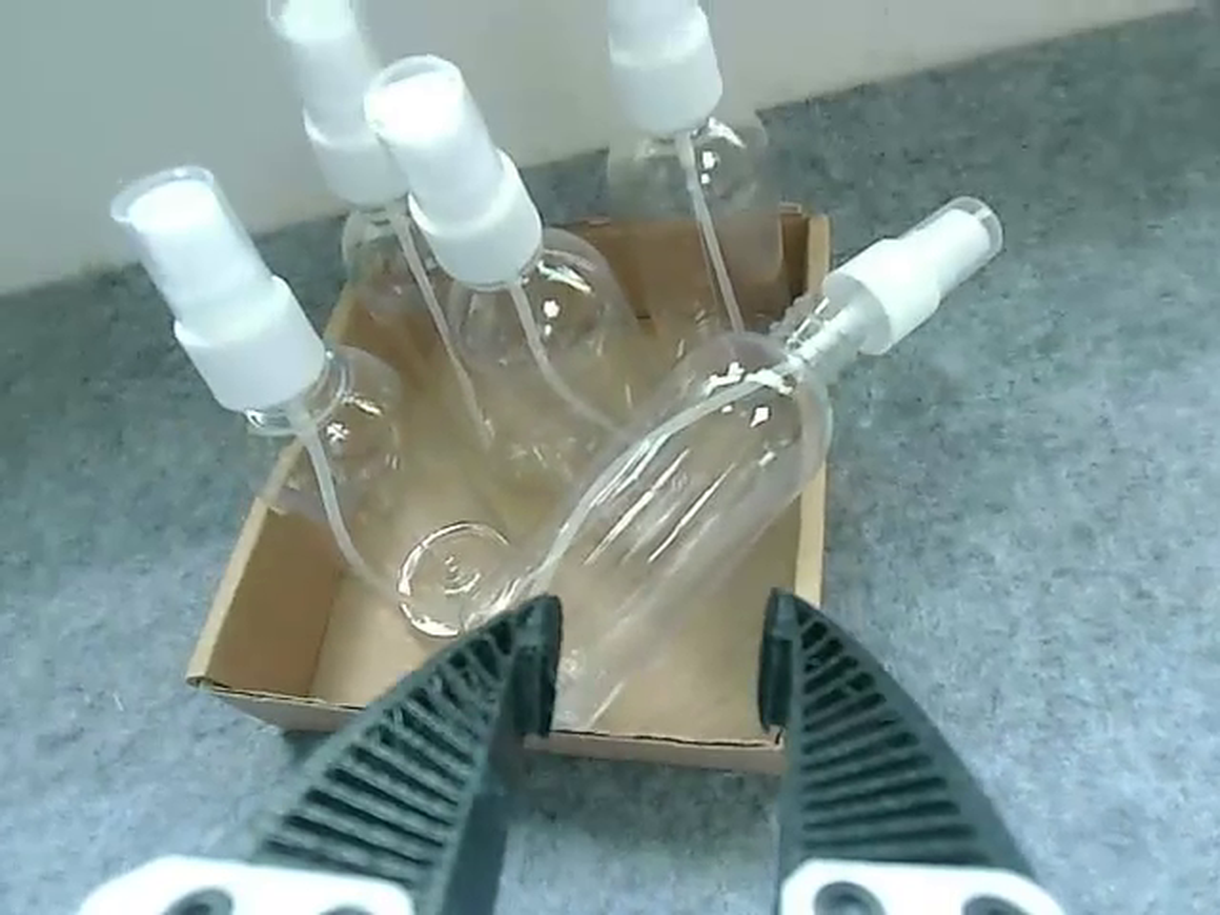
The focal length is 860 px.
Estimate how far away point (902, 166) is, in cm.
31.8
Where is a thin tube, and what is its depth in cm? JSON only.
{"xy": [713, 248], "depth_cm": 23.0}
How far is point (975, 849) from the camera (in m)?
0.080
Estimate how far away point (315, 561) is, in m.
0.263
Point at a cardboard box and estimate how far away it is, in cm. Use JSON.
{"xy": [298, 649], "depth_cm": 25.2}
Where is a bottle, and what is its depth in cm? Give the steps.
Position in the image: (332, 401)
Endpoints: (260, 437), (364, 353)
Apparent size = √((364 − 260)² + (437 − 353)²) = 134 px
True size ≈ 2.9 cm
Distance from the camera = focal length × true size / apparent size = 860 × 2.9 / 134 = 18.6 cm
